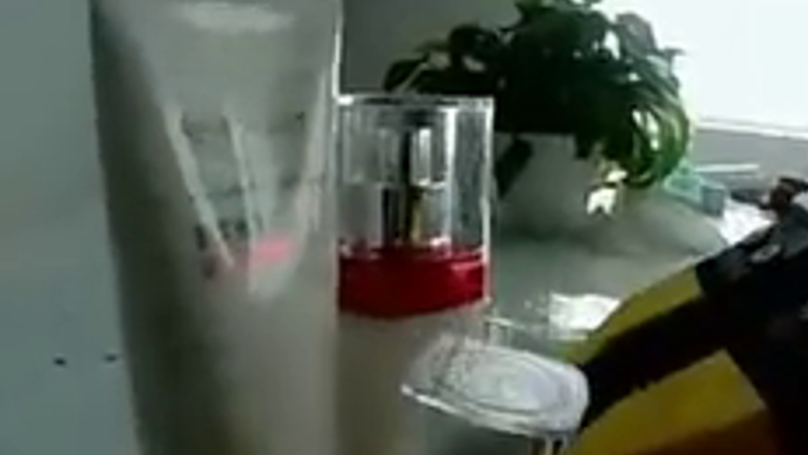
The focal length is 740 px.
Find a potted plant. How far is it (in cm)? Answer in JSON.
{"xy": [578, 78], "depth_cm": 83.9}
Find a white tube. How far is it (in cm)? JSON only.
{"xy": [215, 68], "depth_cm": 11.6}
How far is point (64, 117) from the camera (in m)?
2.52
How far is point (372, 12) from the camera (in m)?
2.72
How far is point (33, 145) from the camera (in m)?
2.43
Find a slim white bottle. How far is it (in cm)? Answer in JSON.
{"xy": [407, 148], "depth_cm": 16.4}
